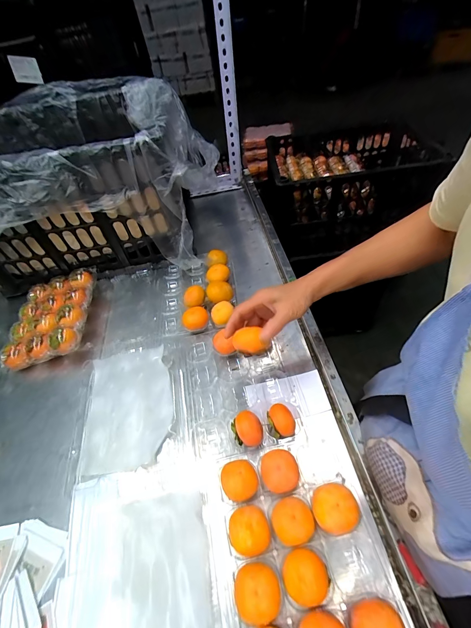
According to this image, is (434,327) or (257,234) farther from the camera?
(257,234)

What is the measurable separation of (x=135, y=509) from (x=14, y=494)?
0.191 m

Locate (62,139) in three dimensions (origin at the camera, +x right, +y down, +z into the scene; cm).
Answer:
(-43.4, -43.6, 73.4)

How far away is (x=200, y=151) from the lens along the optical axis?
681mm

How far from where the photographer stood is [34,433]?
486 millimetres

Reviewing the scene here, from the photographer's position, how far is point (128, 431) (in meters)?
0.470

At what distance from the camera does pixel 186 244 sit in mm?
596

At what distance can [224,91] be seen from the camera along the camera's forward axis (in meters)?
0.711

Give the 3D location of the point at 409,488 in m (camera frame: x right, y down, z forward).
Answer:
(0.170, 0.170, 0.287)

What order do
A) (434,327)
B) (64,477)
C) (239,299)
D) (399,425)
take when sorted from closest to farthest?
(434,327)
(399,425)
(64,477)
(239,299)

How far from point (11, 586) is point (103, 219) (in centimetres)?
57.6

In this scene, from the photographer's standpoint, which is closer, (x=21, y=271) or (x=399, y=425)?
(x=399, y=425)

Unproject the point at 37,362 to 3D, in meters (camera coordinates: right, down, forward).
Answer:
(-0.371, 0.090, 0.550)

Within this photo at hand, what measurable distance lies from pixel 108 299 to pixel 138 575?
1.759 ft

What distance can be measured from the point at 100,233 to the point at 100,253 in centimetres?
5.9

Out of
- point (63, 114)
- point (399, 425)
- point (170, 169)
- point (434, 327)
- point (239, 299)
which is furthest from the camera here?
point (63, 114)

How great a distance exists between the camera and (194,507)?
0.386 m

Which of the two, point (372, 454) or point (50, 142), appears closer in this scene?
point (372, 454)

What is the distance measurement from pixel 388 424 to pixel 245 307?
22.3 cm

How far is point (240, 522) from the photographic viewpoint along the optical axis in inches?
13.58

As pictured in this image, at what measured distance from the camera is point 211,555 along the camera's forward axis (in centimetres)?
35.1

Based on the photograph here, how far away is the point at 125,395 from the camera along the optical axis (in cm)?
50.8

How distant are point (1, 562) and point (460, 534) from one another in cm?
52.2
